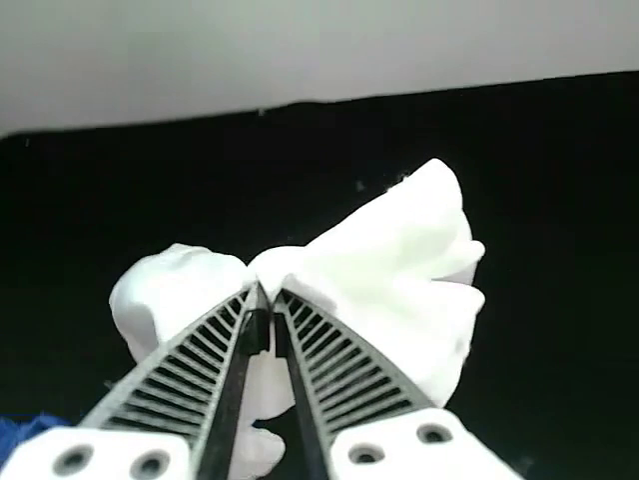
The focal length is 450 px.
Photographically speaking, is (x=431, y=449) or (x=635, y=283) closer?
(x=431, y=449)

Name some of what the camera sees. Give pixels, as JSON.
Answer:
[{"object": "bunched white shirt", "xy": [389, 271]}]

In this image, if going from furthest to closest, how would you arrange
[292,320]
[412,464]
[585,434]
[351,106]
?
[351,106], [585,434], [292,320], [412,464]

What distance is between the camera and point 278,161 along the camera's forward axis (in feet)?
1.575

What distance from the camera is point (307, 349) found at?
0.109 meters

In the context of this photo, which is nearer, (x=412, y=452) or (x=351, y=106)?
(x=412, y=452)

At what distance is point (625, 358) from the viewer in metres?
0.372

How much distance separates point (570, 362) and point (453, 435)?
0.367 meters

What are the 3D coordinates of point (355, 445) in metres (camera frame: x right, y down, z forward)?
(0.008, 0.035, 0.076)

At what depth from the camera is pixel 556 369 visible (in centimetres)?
37.8

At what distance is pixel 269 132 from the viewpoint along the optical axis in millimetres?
488

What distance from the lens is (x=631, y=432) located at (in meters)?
0.340

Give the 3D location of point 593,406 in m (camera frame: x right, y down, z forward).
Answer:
(0.224, 0.135, 0.356)

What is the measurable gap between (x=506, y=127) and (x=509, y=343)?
23.6cm

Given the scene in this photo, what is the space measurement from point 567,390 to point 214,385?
368mm

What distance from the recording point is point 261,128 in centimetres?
49.0

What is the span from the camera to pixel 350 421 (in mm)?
84

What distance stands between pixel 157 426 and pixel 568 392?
0.381 metres
